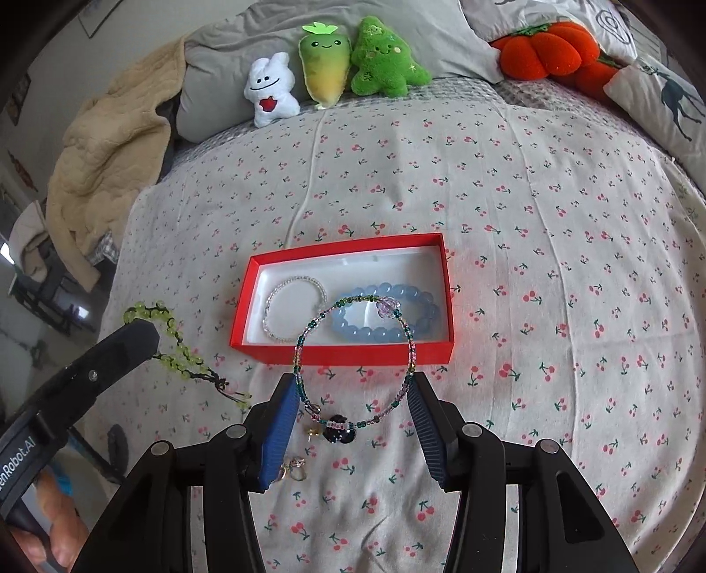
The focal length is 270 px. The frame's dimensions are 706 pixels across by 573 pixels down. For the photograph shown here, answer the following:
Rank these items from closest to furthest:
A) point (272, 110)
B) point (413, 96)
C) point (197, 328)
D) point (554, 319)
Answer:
point (554, 319)
point (197, 328)
point (413, 96)
point (272, 110)

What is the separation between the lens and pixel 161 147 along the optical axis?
0.552 metres

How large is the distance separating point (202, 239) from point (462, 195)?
0.369 metres

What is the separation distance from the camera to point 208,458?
0.062 metres

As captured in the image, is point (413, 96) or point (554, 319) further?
point (413, 96)

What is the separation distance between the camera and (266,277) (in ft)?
0.831

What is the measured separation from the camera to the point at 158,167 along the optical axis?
56.0 cm

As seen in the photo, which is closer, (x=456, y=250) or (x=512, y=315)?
(x=512, y=315)

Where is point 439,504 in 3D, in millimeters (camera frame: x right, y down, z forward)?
(64, 146, 159)

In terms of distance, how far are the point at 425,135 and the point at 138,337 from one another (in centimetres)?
38.1

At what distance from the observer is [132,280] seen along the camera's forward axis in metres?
0.433

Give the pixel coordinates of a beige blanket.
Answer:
(110, 150)

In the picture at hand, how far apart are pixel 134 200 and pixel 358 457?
842 mm

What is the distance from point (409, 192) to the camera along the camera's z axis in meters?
0.292

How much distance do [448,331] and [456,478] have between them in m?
0.129

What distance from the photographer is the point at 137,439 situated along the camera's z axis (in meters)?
0.247

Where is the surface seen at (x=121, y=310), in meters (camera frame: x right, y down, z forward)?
(-0.464, 0.001, 0.393)

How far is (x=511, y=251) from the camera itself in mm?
231

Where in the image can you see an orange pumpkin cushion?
[543, 49]
